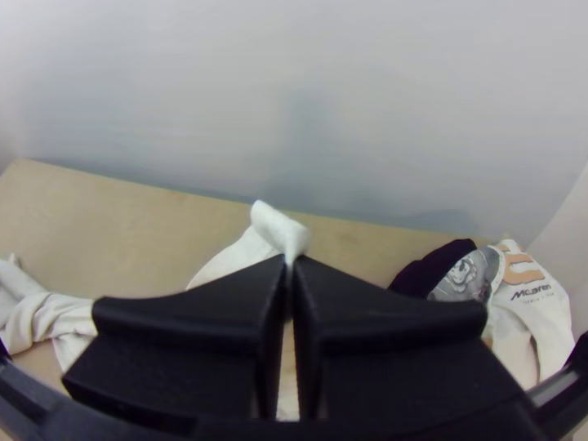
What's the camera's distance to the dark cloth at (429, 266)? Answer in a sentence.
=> It's about 34.5 cm away.
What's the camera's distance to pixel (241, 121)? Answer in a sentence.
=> It's about 41.5 cm away.
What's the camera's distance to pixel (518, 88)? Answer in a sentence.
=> It's about 30.9 cm away.
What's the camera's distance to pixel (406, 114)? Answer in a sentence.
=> It's about 38.0 cm away.
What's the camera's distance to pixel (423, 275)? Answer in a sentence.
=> It's about 33.6 cm away.
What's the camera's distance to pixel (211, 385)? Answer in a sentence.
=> It's about 3.4 cm away.
